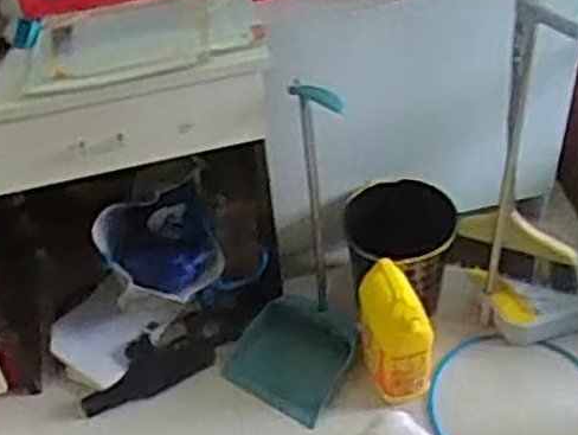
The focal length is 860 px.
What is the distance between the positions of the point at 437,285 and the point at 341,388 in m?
0.290

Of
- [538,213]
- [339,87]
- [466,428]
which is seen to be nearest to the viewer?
[339,87]

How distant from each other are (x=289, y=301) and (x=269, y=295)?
0.044 m

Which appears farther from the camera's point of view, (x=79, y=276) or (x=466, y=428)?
(x=79, y=276)

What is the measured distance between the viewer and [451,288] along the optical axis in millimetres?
1651

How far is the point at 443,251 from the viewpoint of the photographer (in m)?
1.595

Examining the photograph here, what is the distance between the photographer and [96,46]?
50.41 inches

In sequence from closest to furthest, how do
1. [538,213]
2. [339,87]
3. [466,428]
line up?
[339,87]
[466,428]
[538,213]

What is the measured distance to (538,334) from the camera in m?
1.670

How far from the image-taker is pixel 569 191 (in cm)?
175.9

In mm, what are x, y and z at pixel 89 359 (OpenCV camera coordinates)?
(-419, 298, 1805)

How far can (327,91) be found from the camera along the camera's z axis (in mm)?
1330

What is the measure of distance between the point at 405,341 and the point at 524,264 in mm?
294

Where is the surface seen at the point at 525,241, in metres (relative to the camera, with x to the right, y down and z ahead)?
(0.437, 0.044, 1.584)

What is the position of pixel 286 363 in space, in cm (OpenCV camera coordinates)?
(-0.6, 29.4, 172.7)

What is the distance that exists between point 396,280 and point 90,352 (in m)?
0.684

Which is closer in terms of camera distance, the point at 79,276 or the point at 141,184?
the point at 141,184

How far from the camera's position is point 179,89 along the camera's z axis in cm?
129.7

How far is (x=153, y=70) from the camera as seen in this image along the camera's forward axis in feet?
4.156

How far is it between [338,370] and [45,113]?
785 millimetres

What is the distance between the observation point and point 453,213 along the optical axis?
174.6cm

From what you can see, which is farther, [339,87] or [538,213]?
[538,213]

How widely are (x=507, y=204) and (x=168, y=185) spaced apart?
64.7 cm
